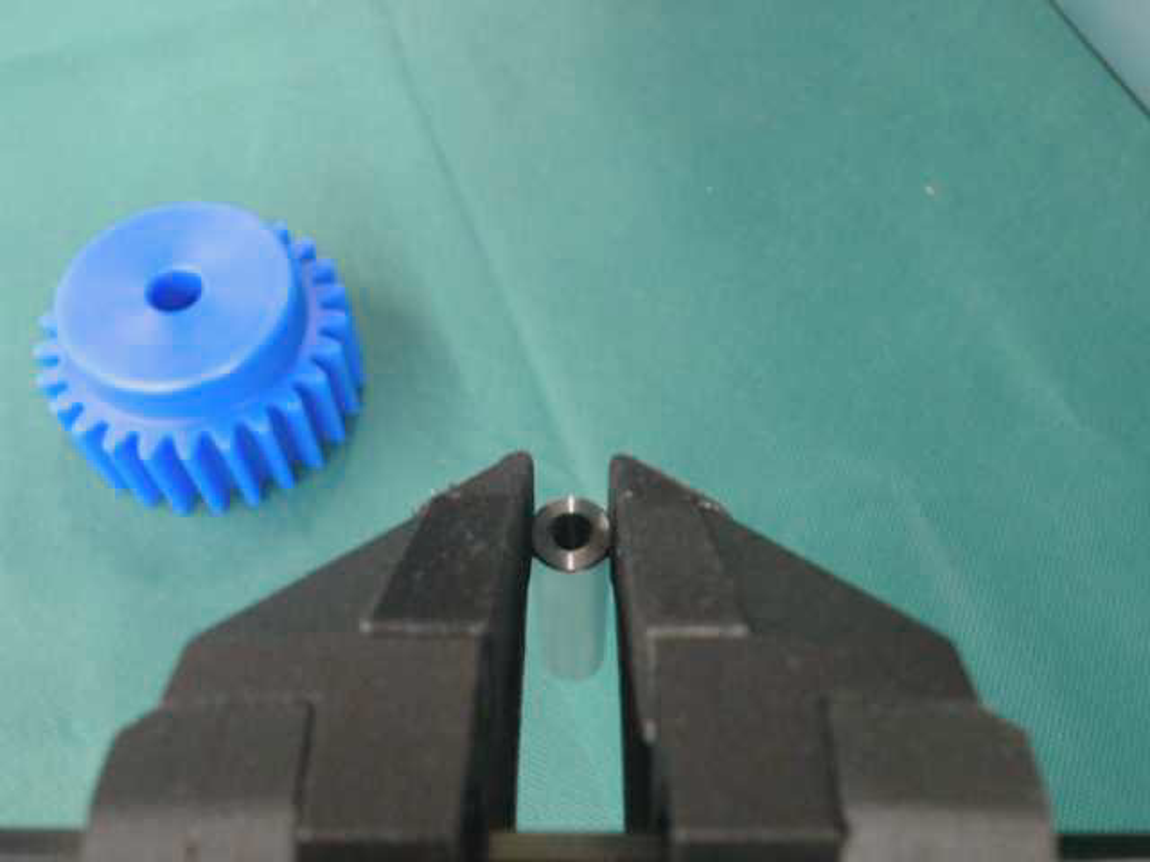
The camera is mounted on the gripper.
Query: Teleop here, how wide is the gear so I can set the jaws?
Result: ~0.077 m
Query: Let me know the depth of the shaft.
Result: ~0.156 m
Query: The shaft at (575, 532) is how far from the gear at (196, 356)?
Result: ~0.153 m
